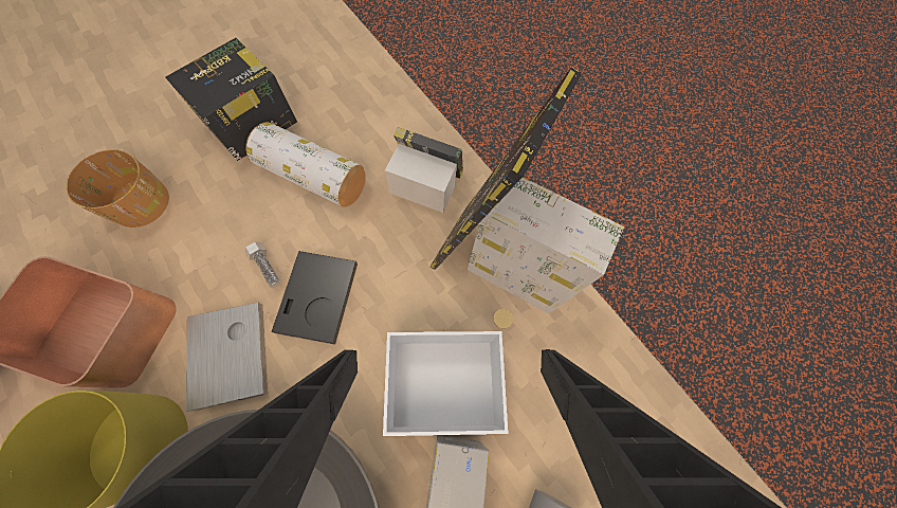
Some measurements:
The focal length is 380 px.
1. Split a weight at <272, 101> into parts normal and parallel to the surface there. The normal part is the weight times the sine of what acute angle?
About 0°.
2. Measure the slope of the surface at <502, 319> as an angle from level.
About 0°.
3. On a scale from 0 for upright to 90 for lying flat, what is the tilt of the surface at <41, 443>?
About 2°.
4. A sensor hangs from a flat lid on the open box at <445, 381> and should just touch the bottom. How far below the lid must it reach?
About 61 millimeters.
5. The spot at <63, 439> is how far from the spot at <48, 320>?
About 135 millimeters.
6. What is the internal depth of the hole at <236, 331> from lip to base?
About 6 millimeters.
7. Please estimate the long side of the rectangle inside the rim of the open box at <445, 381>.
About 101 millimeters.
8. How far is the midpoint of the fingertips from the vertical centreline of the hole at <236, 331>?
About 218 millimeters.
